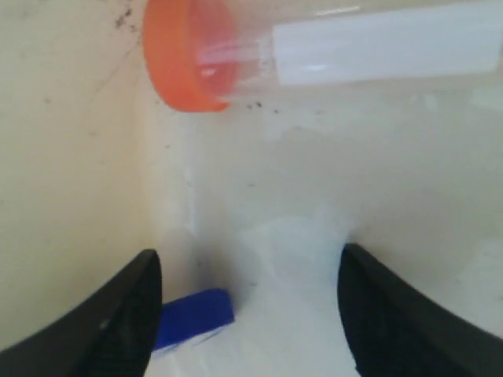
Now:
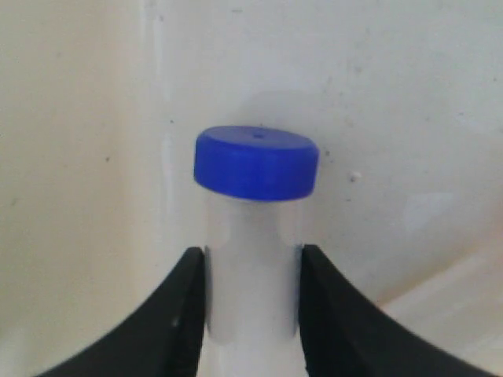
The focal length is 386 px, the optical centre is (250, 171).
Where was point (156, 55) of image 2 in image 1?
[171, 213]
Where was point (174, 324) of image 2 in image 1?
on the gripper
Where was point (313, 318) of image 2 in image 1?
on the gripper
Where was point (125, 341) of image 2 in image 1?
on the gripper
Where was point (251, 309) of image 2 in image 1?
out of view
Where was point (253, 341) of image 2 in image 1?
out of view
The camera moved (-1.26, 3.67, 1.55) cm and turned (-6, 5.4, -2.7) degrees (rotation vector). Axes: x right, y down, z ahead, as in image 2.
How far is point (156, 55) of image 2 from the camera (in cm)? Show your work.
In image 1: (171, 213)
Lens distortion: small
With the camera's turn undone = (171, 213) rotated by (6, -5.4, 2.7) degrees = (132, 168)
Parallax in y = 168 - 55 = 113 px
Pixels from centre = 168 - 171 = -3 px
Depth = (focal length · move down - pixels from centre · move ahead) / parallax = (386 · 3.67 - (-3) · 1.55) / 113 = (1416.62 - (-4.65)) / 113 = 1421.27 / 113 = 12.6 cm
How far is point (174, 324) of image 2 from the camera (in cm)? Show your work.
In image 1: it moves with the camera, so can't triangulate
Estimated depth ≈ 7.5 cm
